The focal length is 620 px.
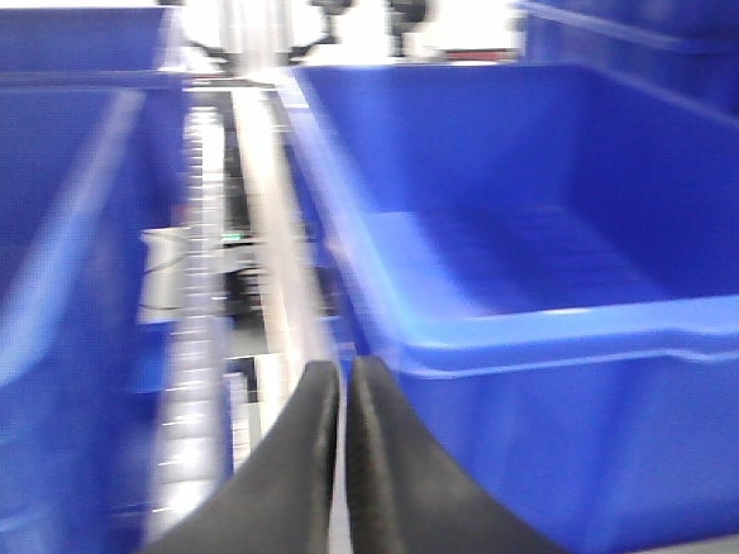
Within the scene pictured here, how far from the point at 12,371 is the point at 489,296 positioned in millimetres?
418

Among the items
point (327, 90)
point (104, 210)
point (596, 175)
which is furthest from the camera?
point (596, 175)

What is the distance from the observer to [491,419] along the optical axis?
0.26 m

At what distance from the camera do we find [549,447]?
285mm

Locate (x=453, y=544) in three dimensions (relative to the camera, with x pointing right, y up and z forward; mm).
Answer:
(8, -26, 64)

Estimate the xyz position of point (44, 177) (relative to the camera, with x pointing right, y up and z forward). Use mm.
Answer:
(-306, 94, 580)

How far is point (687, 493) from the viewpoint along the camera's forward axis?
32.9 cm

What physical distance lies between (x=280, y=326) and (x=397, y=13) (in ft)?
5.36

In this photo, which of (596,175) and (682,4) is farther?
(682,4)

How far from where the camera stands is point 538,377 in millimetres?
253

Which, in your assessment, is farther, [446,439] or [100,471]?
[100,471]

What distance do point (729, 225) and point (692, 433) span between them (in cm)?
28.8

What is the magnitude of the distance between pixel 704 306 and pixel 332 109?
1.485 feet

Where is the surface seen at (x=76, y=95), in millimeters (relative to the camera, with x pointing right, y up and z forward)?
(-262, 163, 547)

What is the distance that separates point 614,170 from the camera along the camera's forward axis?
2.164ft

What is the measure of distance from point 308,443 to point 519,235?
0.62m

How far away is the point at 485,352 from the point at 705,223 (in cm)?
40.2

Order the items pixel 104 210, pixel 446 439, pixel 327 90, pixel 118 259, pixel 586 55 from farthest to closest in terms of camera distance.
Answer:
pixel 586 55 → pixel 327 90 → pixel 118 259 → pixel 104 210 → pixel 446 439

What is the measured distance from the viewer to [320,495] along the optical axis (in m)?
0.07

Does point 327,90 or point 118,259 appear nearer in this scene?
point 118,259

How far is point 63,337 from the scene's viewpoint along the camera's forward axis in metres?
0.28

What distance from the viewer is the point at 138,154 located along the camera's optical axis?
0.56 m

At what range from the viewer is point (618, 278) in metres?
0.60
